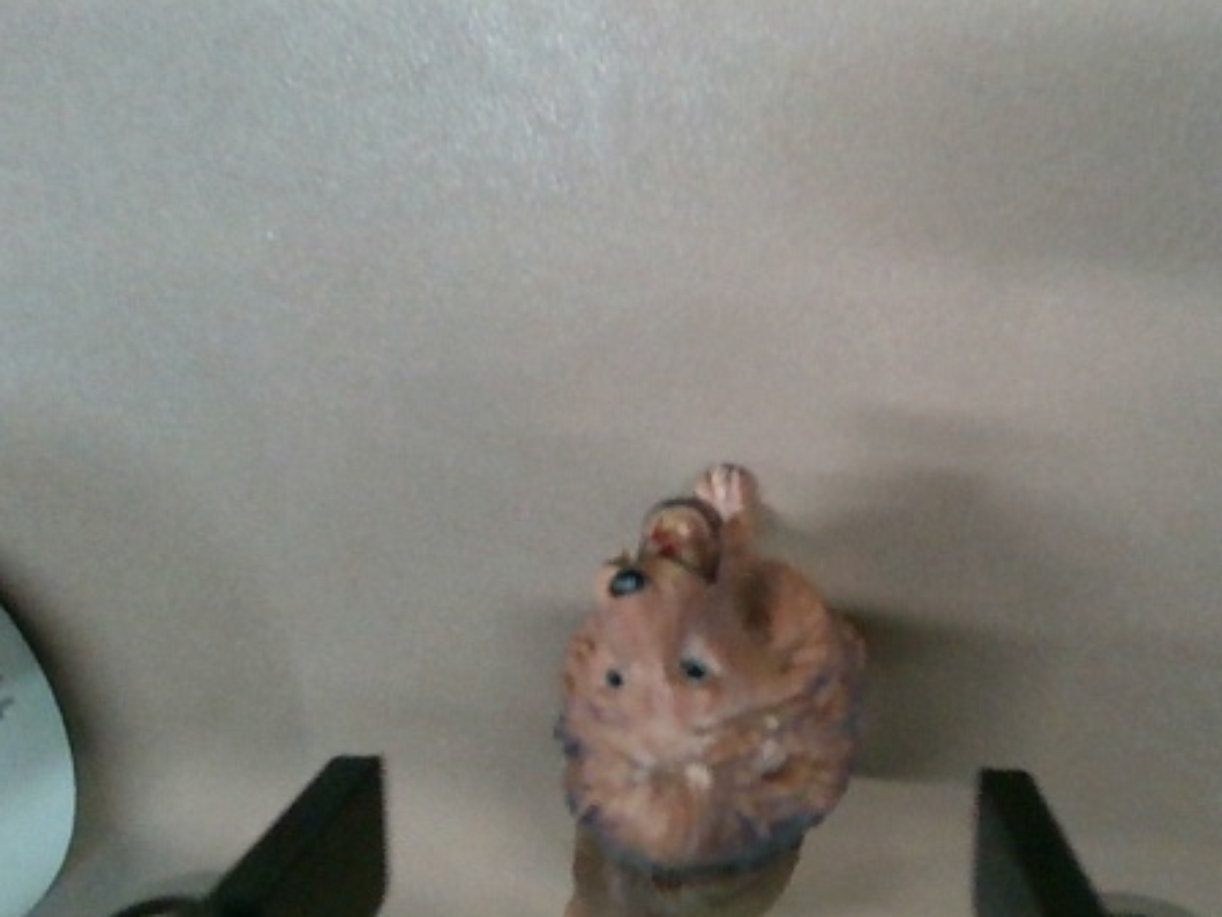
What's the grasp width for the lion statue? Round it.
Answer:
4 centimeters
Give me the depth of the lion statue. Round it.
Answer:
11 centimeters
